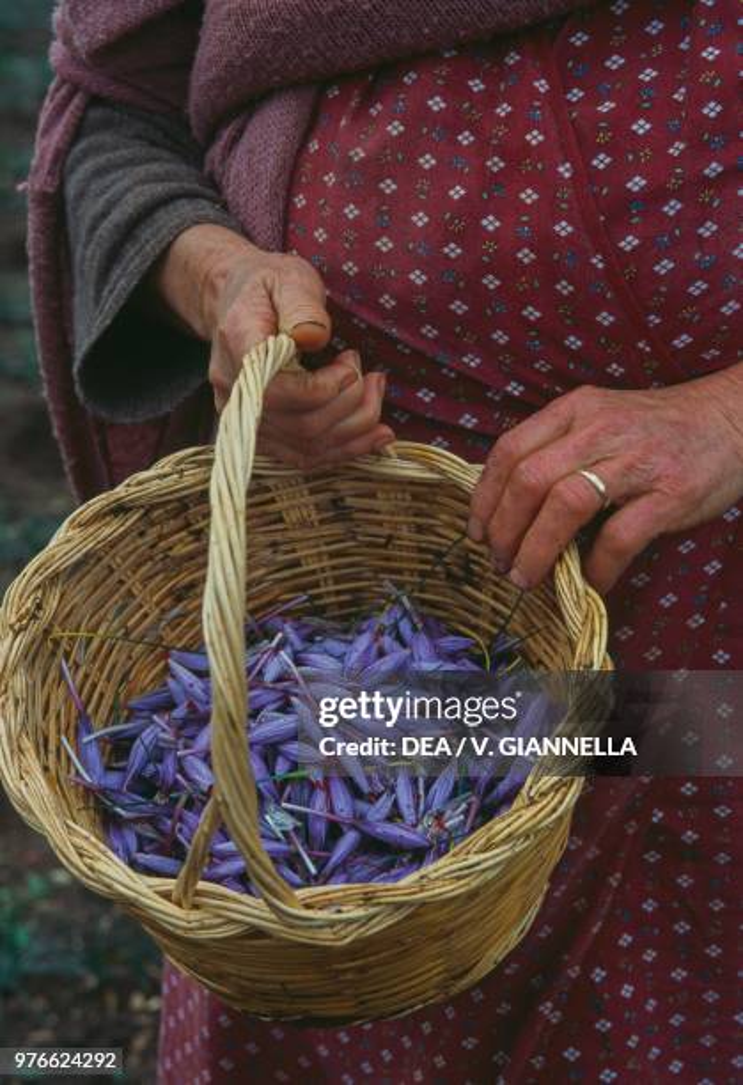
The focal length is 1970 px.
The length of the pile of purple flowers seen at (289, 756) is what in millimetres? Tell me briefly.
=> My estimate is 235 mm.
